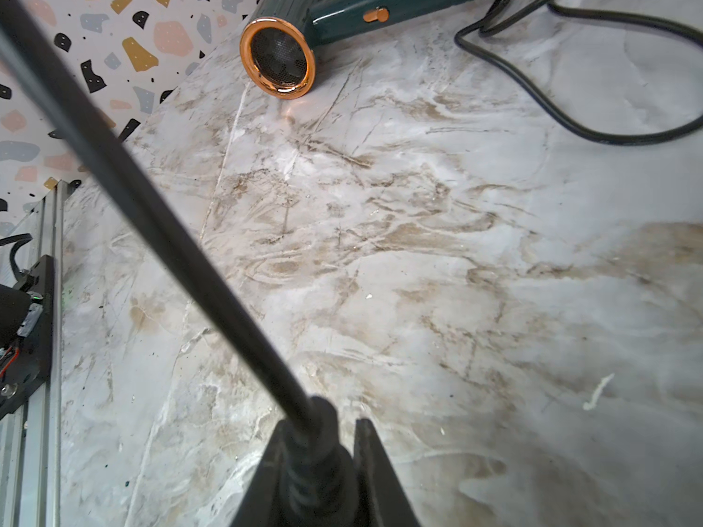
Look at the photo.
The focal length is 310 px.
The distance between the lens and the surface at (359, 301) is 7.7 in.
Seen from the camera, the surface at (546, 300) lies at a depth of 6.3 in.
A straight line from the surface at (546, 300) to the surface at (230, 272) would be 8.4 in long.
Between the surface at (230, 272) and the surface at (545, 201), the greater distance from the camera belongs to the surface at (230, 272).
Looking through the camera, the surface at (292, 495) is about 2.4 in away.
